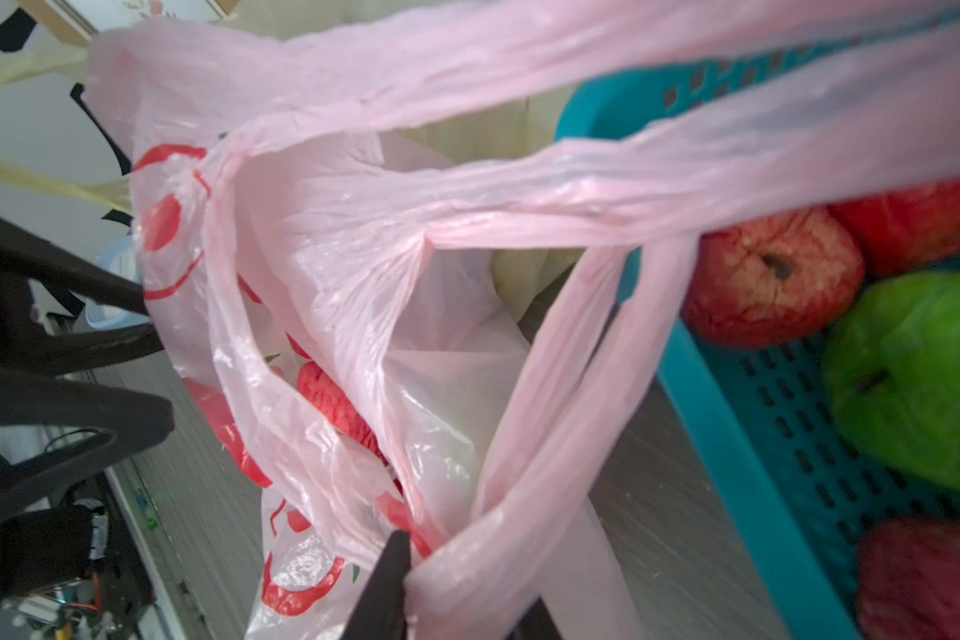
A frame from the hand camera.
[request] how far left-right is the green apple seen at [897, 383] relative to the hand
[centimeters] Reply in plain English.
[reply] It's 15.1 cm right.
[request] Distance of the red apple seen at [775, 282] from the gripper fingertips? [centimeters] Reply in plain English.
[reply] Something like 15.0 cm.
[request] How far ahead of the fingertips is the green apple seen at [897, 383], measured along the gripper's pointing direction? [centimeters] Reply in plain English.
[reply] Something like 5.0 cm.
